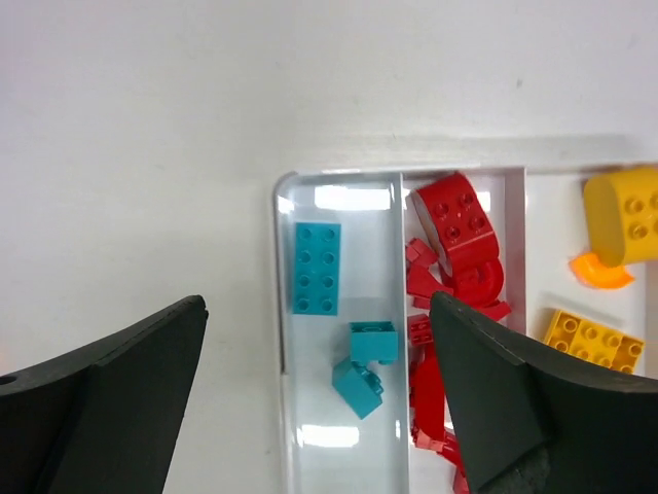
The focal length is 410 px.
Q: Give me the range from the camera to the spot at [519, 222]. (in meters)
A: About 0.28 meters.
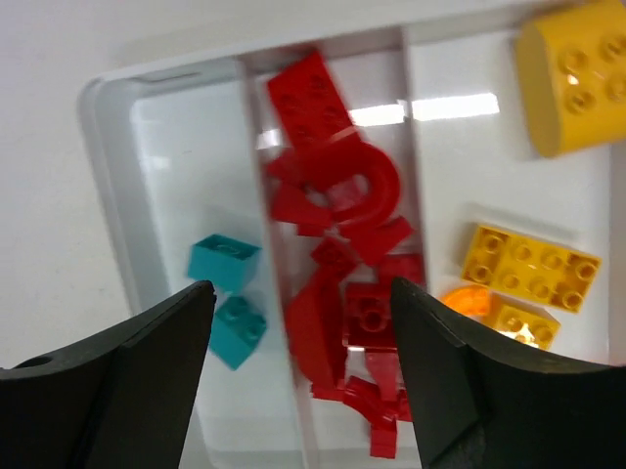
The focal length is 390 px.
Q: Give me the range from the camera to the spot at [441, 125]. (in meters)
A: About 0.21 meters.
